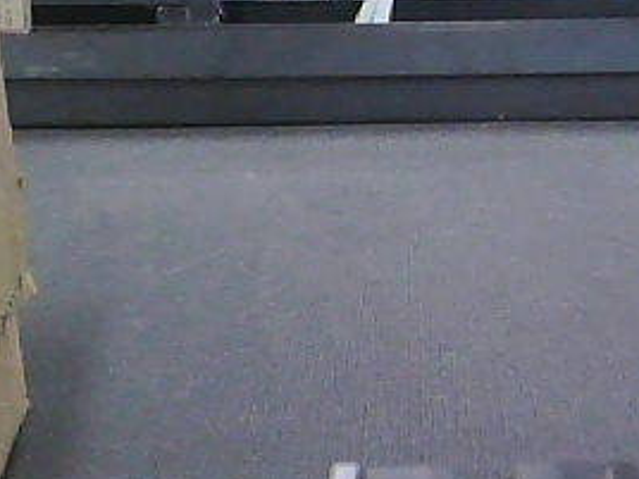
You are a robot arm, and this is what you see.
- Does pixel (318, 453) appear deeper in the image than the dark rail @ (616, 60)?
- nope
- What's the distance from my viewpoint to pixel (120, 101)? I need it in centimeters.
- Looks like 98.3 centimeters.
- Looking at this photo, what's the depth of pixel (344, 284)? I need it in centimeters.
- About 65.4 centimeters.
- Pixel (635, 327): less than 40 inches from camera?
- yep
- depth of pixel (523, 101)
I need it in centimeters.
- Roughly 96.1 centimeters.
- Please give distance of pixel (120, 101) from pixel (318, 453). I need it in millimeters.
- 561 millimeters or so.
